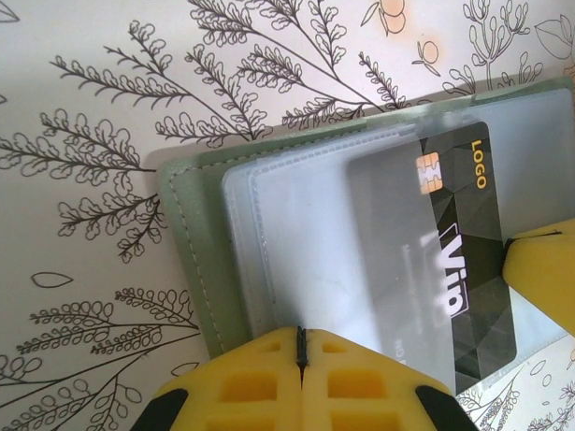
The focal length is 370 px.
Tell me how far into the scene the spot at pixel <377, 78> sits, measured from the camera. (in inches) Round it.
4
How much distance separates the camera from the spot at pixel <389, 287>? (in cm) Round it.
10
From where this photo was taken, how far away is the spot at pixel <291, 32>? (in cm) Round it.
9
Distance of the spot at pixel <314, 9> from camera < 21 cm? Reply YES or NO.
YES.
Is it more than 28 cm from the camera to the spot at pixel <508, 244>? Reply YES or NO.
NO.
